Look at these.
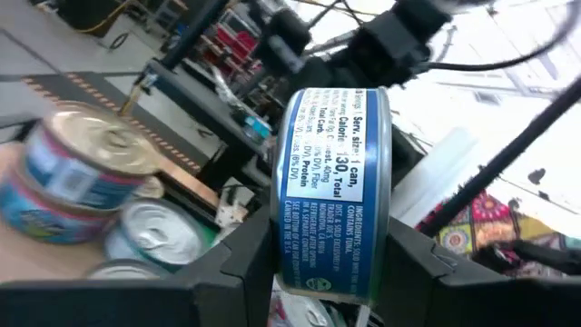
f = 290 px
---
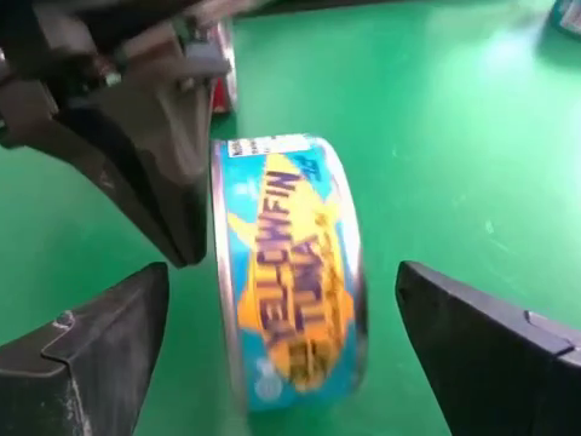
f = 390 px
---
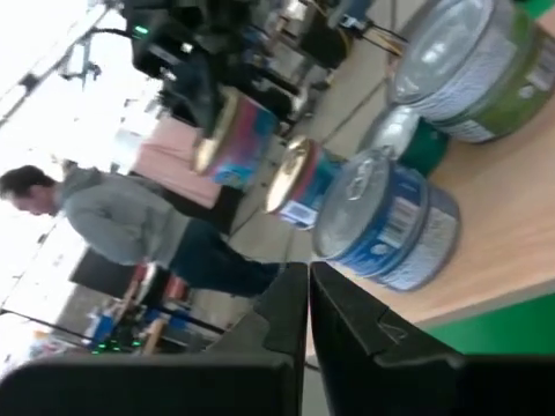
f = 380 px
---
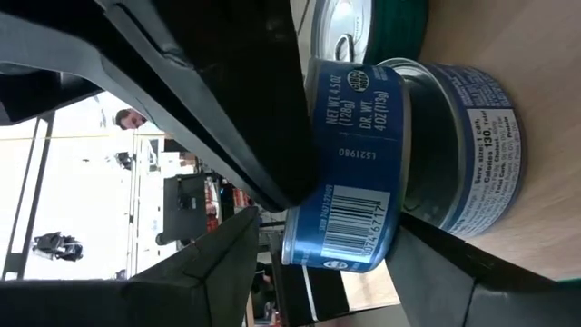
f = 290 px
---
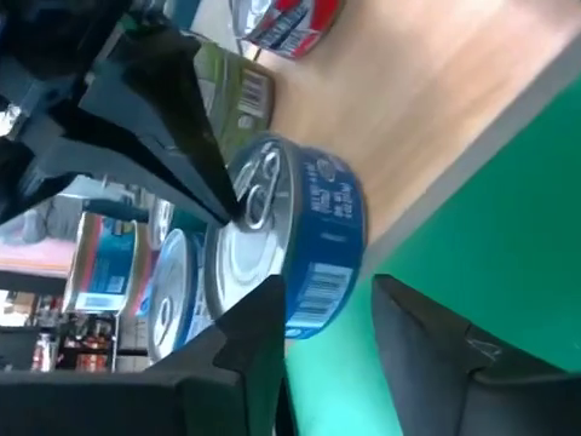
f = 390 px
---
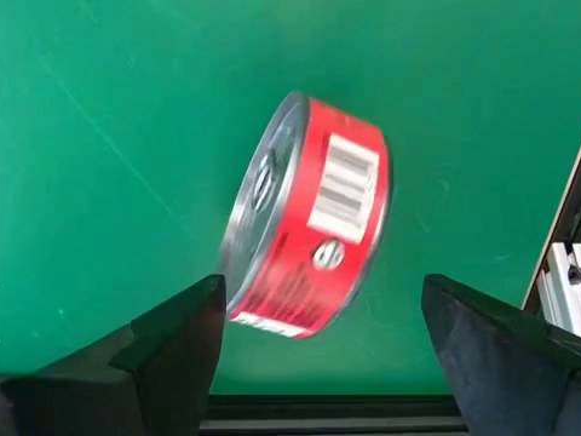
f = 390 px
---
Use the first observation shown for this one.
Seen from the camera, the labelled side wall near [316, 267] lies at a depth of 8.6 cm.
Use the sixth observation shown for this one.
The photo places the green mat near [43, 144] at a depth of 16.9 cm.
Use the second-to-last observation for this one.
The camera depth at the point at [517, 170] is 25.2 cm.
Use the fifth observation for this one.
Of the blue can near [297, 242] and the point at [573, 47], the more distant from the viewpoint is the blue can near [297, 242].
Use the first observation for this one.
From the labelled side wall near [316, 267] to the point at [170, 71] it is 100.9 cm.
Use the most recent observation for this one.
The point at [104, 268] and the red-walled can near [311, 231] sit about 13.4 cm from each other.
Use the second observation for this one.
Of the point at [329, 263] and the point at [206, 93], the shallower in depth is the point at [329, 263].
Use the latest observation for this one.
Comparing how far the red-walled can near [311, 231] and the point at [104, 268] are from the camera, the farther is the point at [104, 268].
